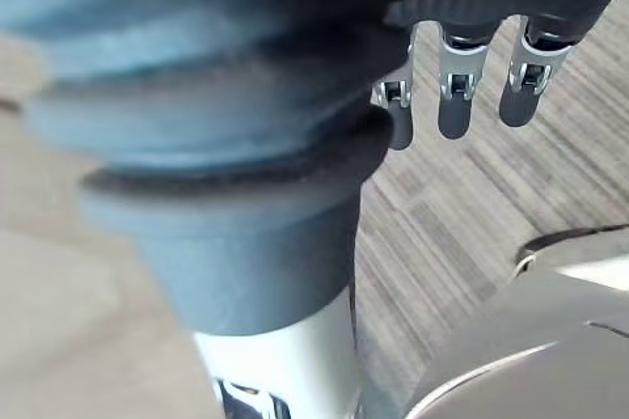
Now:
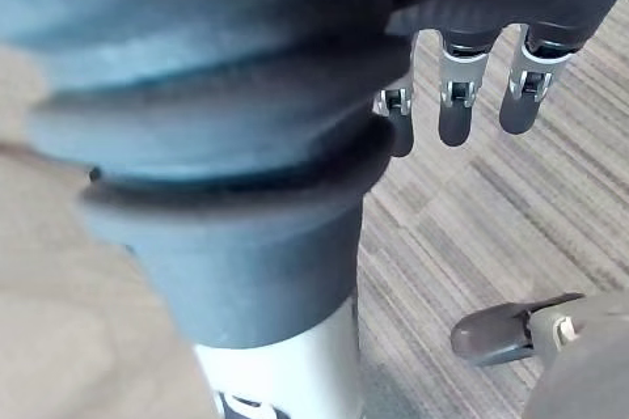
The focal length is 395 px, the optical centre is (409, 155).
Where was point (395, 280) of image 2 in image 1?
[387, 259]
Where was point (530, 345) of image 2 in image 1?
hidden
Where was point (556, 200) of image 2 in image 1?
[544, 191]
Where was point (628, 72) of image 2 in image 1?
[620, 71]
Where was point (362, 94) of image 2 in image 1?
on the gripper
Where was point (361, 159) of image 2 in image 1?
on the gripper
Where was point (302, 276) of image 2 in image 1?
on the gripper
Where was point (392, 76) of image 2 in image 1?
on the gripper
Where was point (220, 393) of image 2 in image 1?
on the gripper
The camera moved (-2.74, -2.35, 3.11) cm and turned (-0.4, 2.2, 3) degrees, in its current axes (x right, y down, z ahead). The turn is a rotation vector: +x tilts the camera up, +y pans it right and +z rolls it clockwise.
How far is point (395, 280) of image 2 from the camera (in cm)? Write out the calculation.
Match in image 1: (387, 259)
Lens distortion: small
Corrected for the turn = (387, 259) rotated by (0.4, -2.2, -3) degrees = (377, 258)
Parallax in y = 258 − 280 = -22 px
Pixels from centre = 258 − 155 = 103 px
Depth = (focal length × move down − pixels from centre × move ahead) / parallax = (395 × (-2.35) − 103 × 3.11) / (-22) = (-928.25 − 320.33) / (-22) = -1248.58 / (-22) = 56.8 cm
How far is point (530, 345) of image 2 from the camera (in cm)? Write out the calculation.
Match in image 1: hidden, so can't triangulate
Depth by eye ≈ 48.9 cm
